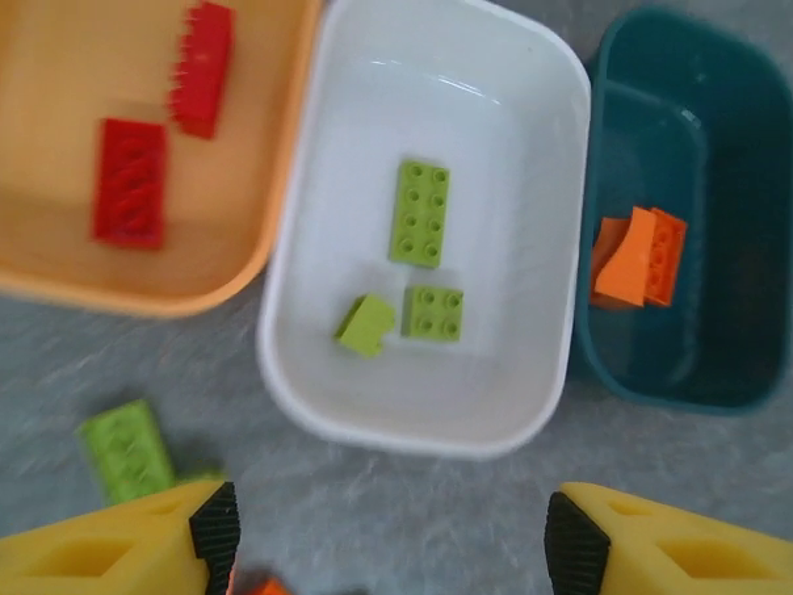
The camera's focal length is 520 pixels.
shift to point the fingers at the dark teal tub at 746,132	right by 0.254 meters / up by 0.031 meters
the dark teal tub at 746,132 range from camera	0.368 meters
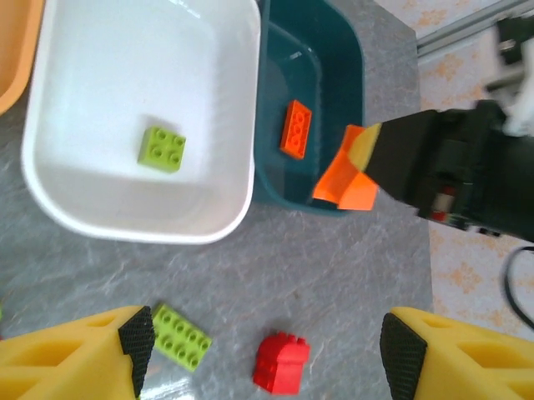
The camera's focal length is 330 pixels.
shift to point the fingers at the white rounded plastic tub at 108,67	left by 0.136 meters / up by 0.054 meters
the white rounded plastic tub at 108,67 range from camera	0.275 meters
